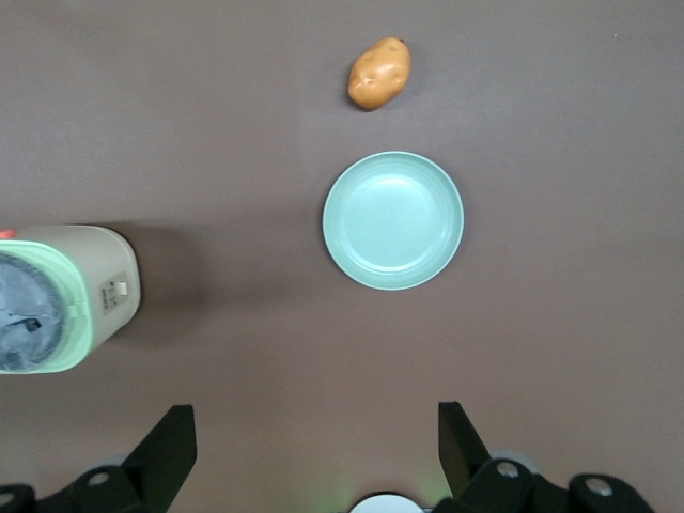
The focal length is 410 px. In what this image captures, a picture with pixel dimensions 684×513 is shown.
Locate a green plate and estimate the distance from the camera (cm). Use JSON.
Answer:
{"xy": [392, 220], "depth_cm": 59.9}

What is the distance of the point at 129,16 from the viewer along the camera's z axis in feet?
1.78

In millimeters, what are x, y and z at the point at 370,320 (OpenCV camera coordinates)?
(37, 98, 644)

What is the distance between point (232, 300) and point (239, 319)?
0.03 m

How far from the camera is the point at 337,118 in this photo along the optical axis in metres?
0.57

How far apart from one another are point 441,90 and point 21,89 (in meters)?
0.58

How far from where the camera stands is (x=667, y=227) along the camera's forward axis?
60.9cm

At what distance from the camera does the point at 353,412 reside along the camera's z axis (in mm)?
682

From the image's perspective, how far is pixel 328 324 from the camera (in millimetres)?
645

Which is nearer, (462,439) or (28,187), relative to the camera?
(462,439)

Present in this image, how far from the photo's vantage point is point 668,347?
0.66 m

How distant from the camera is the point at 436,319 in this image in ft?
2.11

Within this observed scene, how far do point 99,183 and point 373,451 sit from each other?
0.61 meters

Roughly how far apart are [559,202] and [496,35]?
9.83 inches

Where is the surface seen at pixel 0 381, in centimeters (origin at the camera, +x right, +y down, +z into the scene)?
(-56.7, 20.3, 66.8)

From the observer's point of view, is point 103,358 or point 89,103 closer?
point 89,103

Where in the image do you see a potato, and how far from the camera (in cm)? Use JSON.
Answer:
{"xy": [379, 74], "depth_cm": 50.9}

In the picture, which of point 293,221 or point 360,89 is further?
point 293,221

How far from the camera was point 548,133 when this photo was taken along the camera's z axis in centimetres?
57.8
